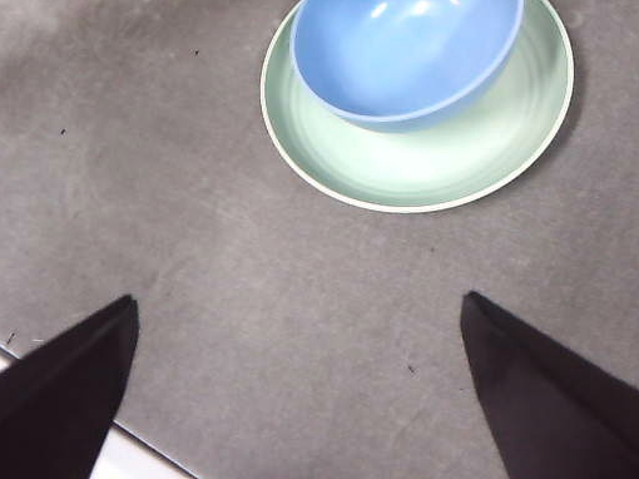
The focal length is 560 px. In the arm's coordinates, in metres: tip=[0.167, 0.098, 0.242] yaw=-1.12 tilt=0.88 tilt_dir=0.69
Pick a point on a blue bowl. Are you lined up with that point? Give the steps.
Blue bowl: pixel (409, 20)
Spot straight below the gripper: (406, 406)
Error right in the image ≈ 0.024 m
Error up in the image ≈ 0.246 m
Image right, in the arm's axes = (cos(yaw), sin(yaw)) = (cos(-1.12), sin(-1.12)) = (0.436, -0.900)
Image up, in the arm's axes = (-sin(yaw), cos(yaw)) = (0.900, 0.436)
Move = error right · image right + error up · image up = 0.024 · (0.436, -0.900) + 0.246 · (0.900, 0.436) = (0.232, 0.086) m
Target = tip + move = (0.167, 0.098) + (0.232, 0.086) = (0.399, 0.184) m
Distance to move = √(0.232² + 0.086²) = 0.247 m
Lined up (within 0.02 m)? 0.247 ≥ 0.02, so no
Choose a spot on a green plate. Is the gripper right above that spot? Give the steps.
Green plate: pixel (440, 159)
Spot straight below the gripper: (406, 406)
Error right in the image ≈ 0.034 m
Error up in the image ≈ 0.144 m
Image right, in the arm's axes = (cos(yaw), sin(yaw)) = (cos(-1.12), sin(-1.12)) = (0.436, -0.900)
Image up, in the arm's axes = (-sin(yaw), cos(yaw)) = (0.900, 0.436)
Move = error right · image right + error up · image up = 0.034 · (0.436, -0.900) + 0.144 · (0.900, 0.436) = (0.144, 0.032) m
Target = tip + move = (0.167, 0.098) + (0.144, 0.032) = (0.311, 0.130) m
Distance to move = √(0.144² + 0.032²) = 0.148 m
Lined up (within 0.02 m)? 0.148 ≥ 0.02, so no
